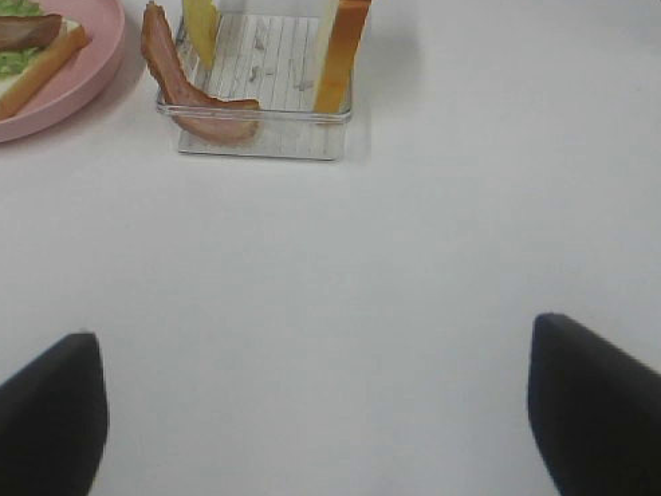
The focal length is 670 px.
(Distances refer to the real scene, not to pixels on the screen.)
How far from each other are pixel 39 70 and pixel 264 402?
0.313m

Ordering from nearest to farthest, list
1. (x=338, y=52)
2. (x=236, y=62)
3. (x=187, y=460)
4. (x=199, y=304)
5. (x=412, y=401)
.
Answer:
1. (x=187, y=460)
2. (x=412, y=401)
3. (x=199, y=304)
4. (x=338, y=52)
5. (x=236, y=62)

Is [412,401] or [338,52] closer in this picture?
[412,401]

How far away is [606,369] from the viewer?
98 mm

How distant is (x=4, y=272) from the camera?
0.414 m

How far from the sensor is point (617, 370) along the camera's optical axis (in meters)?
0.097

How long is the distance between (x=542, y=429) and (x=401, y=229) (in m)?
0.330

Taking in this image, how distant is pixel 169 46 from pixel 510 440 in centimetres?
32.1

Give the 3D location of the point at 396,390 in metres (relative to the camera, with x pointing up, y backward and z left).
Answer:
(-0.078, -0.379, -0.036)

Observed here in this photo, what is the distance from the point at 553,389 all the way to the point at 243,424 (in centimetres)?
27.5

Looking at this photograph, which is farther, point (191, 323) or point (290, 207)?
point (290, 207)

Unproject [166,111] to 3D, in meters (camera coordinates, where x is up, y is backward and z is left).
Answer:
(0.090, -0.436, 0.108)

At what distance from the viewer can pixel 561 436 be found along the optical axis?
111 millimetres

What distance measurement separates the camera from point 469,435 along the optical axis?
1.202ft

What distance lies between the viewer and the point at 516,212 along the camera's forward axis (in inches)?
17.96

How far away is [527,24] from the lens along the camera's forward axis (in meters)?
0.579

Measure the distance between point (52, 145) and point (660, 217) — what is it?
1.392 feet

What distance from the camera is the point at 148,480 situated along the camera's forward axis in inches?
13.65

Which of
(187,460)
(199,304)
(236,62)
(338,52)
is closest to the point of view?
(187,460)

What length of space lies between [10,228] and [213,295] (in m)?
0.146

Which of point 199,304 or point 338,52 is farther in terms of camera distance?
point 338,52

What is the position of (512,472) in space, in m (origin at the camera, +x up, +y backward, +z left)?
(-0.113, -0.356, -0.092)

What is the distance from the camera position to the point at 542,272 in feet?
1.407
